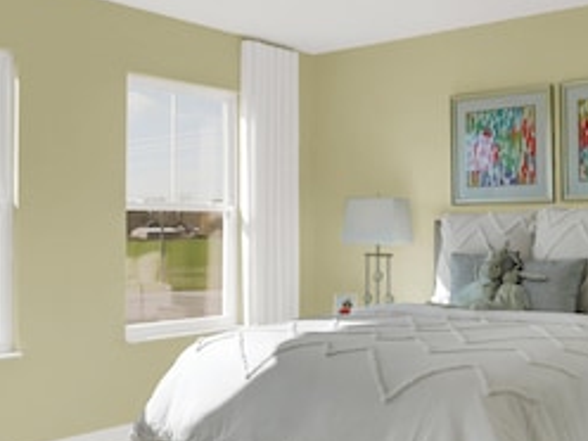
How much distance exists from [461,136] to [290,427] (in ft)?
9.18

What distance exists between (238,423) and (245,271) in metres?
2.47

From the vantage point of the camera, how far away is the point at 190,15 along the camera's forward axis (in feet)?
16.3

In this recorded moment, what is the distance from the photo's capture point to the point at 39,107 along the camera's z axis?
14.5 feet

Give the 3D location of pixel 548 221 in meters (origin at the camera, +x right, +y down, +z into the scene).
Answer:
(1.35, 0.01, 4.18)

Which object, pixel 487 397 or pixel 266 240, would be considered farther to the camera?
pixel 266 240

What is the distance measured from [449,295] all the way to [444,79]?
1.56m

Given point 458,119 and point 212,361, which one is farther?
point 458,119

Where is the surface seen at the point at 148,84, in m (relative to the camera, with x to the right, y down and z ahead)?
(-0.86, -0.82, 5.00)

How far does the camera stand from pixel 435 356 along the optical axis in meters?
2.67

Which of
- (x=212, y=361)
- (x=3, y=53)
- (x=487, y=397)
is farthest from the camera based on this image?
(x=3, y=53)

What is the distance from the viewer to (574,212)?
4.11 meters

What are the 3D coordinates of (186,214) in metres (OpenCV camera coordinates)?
(-0.66, -0.04, 5.22)

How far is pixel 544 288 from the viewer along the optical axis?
3.85 m

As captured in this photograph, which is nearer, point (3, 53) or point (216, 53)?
point (3, 53)

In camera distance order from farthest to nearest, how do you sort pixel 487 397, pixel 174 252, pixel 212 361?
pixel 174 252, pixel 212 361, pixel 487 397

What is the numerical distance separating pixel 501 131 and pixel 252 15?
1651mm

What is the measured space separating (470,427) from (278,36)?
3.66 m

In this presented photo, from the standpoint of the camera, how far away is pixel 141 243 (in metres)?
4.96

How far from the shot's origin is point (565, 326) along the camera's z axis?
331 cm

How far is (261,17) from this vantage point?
4.96 m

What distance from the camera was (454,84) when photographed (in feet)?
16.8

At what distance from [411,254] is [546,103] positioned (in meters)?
1.34
